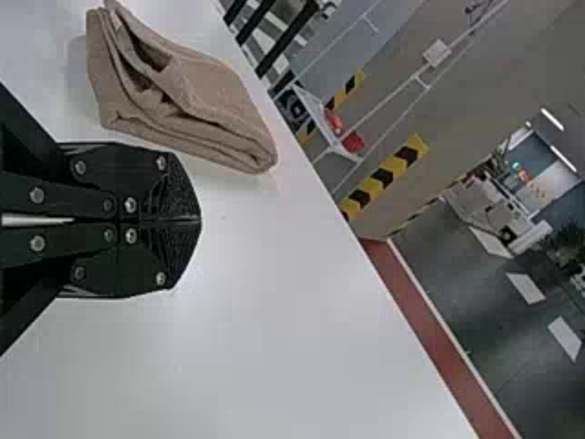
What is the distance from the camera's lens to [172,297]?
0.306m

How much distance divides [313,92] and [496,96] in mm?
1167

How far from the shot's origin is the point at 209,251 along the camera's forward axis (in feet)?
1.194

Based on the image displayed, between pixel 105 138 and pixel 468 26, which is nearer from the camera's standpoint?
pixel 105 138

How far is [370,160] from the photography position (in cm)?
230.9

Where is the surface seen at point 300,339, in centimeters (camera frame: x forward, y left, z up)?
(36.6, -0.8, -11.0)

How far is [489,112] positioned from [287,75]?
1.445 meters

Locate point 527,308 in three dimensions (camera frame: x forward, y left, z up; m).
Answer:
(5.272, -3.313, -1.255)

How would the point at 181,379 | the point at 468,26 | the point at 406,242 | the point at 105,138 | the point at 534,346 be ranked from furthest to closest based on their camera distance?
the point at 534,346 → the point at 406,242 → the point at 468,26 → the point at 105,138 → the point at 181,379

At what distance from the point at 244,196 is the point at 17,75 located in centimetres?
22.4

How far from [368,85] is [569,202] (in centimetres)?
876.5

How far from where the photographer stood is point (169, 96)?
1.247ft

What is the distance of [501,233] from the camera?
7953mm

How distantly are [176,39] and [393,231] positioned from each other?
2.546 meters

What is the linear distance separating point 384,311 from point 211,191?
0.265m

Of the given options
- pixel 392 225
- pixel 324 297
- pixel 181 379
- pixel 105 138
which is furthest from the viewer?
pixel 392 225

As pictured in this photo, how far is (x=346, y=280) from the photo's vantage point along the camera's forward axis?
490 mm

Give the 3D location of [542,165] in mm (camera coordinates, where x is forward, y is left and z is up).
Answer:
(8418, -5651, 1224)

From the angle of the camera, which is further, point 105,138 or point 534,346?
point 534,346

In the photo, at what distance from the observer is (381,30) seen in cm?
238.1

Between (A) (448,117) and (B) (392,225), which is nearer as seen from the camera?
(A) (448,117)

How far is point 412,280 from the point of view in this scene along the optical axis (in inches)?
118.56

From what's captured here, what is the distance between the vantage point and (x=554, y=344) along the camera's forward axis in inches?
195.72
